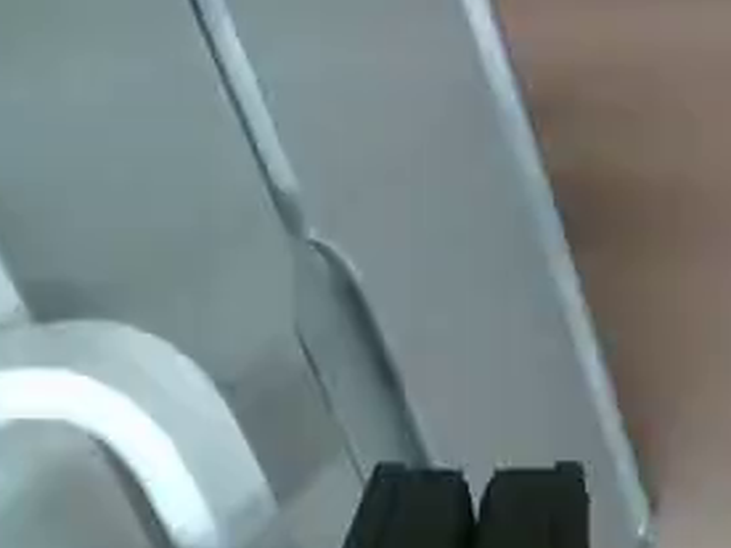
### How far off is point <146, 170> from whoever took this picture, in millimetres? Number only.
186

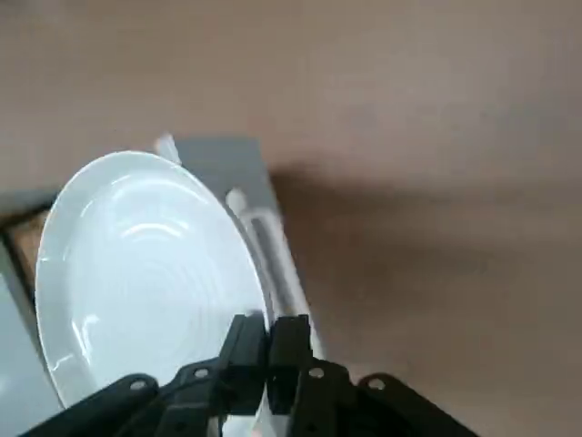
### How far off is point <534, 61> from whoever took this picture, in millimetres? Number only.
413

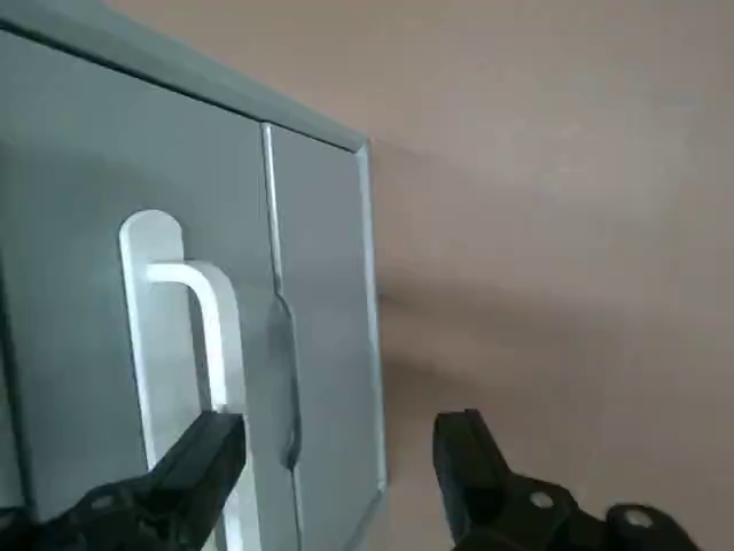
### How far off is point <271, 40> from whoever took this picture, in millimetres? Number only.
423

